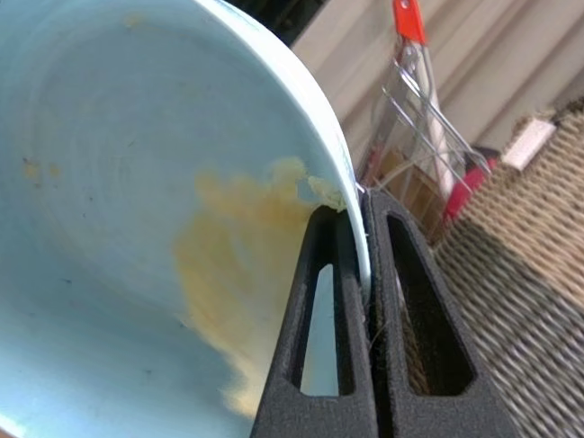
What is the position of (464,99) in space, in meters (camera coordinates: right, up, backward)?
(0.443, 0.305, -1.470)

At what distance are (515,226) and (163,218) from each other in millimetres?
448

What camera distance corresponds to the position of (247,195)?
6.16 inches

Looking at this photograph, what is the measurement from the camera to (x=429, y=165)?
1.230m

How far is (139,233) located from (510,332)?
1.400ft

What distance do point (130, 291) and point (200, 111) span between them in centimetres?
6.0

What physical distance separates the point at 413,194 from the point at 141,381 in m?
1.151

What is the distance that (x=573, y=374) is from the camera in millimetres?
468

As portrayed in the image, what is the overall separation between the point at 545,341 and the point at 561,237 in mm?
92

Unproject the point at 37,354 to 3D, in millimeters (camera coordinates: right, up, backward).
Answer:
(-67, -36, -154)

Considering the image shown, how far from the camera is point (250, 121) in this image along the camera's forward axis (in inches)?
5.70

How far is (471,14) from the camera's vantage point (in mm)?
1416

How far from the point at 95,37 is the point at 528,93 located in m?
1.478

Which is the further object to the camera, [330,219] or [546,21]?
[546,21]

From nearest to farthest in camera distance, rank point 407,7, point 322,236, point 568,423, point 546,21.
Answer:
point 322,236 < point 568,423 < point 407,7 < point 546,21

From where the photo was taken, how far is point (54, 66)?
14.3 centimetres

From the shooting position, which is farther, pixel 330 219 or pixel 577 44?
pixel 577 44

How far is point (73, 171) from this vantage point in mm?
162

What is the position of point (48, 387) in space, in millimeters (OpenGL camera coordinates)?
(-63, -44, -151)

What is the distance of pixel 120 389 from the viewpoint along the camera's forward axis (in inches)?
6.18

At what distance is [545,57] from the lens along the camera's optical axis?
1.414m

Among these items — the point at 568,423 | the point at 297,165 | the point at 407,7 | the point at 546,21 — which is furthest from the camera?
the point at 546,21

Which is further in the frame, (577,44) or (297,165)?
(577,44)
